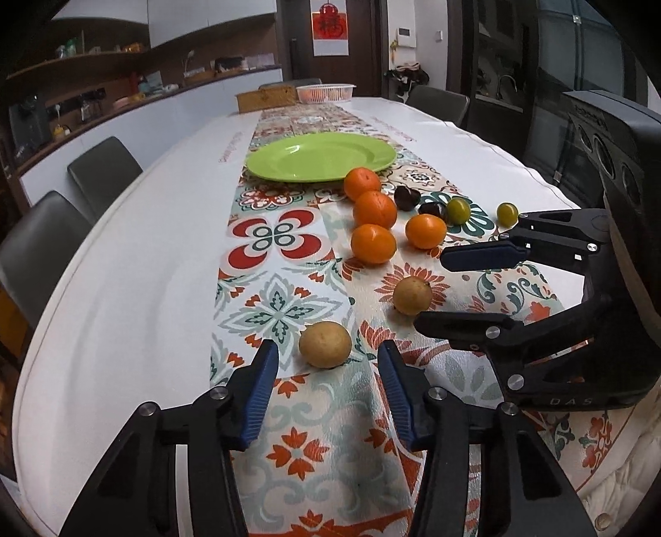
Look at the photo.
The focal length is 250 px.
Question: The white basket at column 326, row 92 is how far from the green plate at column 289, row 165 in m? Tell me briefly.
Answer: roughly 0.804 metres

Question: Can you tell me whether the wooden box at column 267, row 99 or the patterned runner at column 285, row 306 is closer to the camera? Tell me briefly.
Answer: The patterned runner, it seems.

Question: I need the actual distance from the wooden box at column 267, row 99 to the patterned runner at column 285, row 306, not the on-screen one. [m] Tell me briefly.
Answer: Looks like 1.053 metres.

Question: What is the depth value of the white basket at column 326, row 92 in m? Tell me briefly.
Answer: Depth: 0.849 metres.

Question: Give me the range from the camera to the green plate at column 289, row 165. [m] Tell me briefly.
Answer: Close to 0.338 metres.

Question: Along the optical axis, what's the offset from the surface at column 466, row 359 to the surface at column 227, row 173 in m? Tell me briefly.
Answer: The surface at column 227, row 173 is farther by 0.222 metres.

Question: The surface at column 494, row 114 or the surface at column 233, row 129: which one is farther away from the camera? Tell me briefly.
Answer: The surface at column 494, row 114, I'd say.

